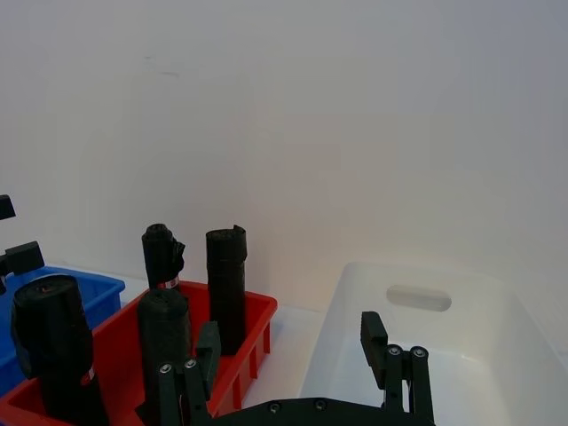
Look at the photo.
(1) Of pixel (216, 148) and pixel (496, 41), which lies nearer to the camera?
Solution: Pixel (496, 41)
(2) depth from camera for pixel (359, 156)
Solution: 45.9 cm
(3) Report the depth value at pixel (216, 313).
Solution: 43.2 cm
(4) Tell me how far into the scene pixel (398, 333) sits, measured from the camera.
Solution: 46.4 cm
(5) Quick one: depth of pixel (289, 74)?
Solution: 45.7 cm
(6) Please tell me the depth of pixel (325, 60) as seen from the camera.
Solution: 43.8 cm
